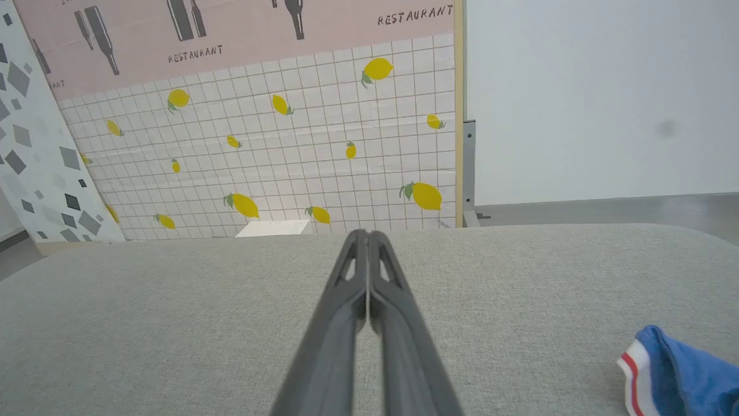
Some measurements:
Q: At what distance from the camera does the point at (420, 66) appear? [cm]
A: In this image, the depth of the point at (420, 66) is roughly 78.8 centimeters.
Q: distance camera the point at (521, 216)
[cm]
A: The z-distance from the camera to the point at (521, 216) is 110.5 centimeters.
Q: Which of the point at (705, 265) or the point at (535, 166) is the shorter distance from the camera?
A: Checking the point at (705, 265) against the point at (535, 166), the one with less depth is the point at (705, 265).
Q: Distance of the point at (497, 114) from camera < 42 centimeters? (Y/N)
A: N
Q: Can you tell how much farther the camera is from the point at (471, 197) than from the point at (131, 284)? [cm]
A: With the point at (131, 284) set to zero depth, the point at (471, 197) sits at 65.5 centimeters.
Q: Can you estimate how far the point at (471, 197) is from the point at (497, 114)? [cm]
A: The distance of the point at (497, 114) from the point at (471, 197) is about 26.6 centimeters.
